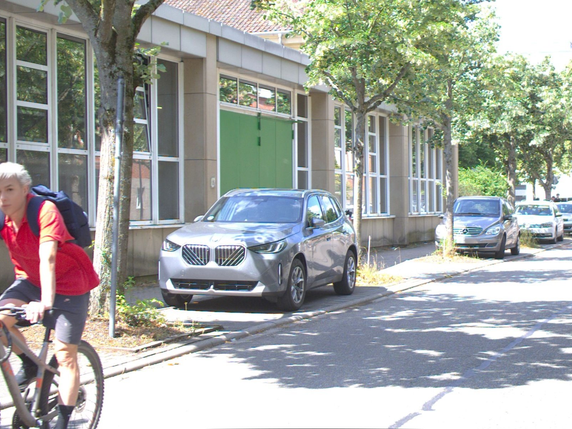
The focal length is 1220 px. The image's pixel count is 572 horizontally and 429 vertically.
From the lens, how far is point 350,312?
666 inches

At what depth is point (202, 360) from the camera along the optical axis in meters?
12.0

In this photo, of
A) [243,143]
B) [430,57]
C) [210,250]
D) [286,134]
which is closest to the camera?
[210,250]

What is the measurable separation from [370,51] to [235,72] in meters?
4.73

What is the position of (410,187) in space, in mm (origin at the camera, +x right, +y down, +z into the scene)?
(3809, -827, 37455)

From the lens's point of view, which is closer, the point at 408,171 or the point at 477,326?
the point at 477,326

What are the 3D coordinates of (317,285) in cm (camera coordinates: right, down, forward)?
(45, 97, 1705)

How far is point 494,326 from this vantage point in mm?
14606

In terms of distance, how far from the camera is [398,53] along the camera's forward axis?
2108 cm

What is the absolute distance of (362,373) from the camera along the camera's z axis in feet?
35.4

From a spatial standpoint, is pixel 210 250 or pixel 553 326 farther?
pixel 210 250

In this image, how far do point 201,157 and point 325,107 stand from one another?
7.78 m

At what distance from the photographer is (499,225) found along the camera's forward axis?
31.0m

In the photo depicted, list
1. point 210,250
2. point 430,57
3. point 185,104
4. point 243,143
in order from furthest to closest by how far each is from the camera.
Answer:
point 243,143
point 185,104
point 430,57
point 210,250

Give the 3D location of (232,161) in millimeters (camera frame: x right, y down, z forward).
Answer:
(-1096, -1074, 25024)

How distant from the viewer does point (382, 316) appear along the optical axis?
16.2 metres

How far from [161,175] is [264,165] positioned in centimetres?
512

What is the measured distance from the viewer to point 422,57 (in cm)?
2036

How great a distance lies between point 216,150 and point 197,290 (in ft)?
23.5

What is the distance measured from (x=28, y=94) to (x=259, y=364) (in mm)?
7749

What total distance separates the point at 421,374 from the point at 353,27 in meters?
11.6

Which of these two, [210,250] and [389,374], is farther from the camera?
[210,250]

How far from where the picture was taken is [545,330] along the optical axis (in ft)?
46.4
